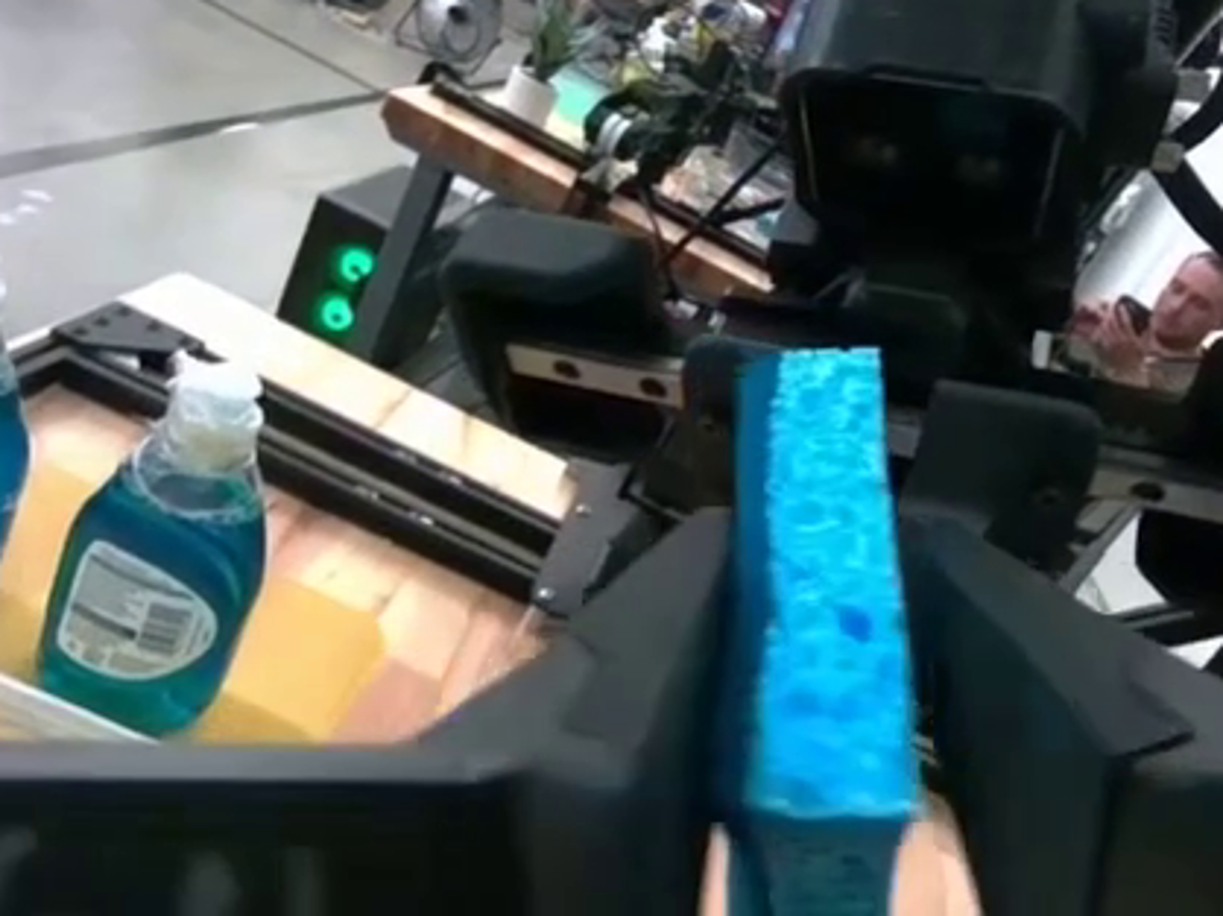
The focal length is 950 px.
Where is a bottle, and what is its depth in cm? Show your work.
Position in the image: (165, 548)
Edge pixels: (83, 507), (262, 577)
Apparent size = sqrt((262 - 83)**2 + (577 - 507)**2) = 192 px
Real size ~ 7.1 cm
Distance = focal length * real size / apparent size = 950 * 7.1 / 192 = 35.1 cm
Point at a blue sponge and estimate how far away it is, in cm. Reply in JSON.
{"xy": [814, 683], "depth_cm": 8.3}
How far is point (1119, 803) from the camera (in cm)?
6.1
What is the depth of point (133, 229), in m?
2.536
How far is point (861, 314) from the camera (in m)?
0.184
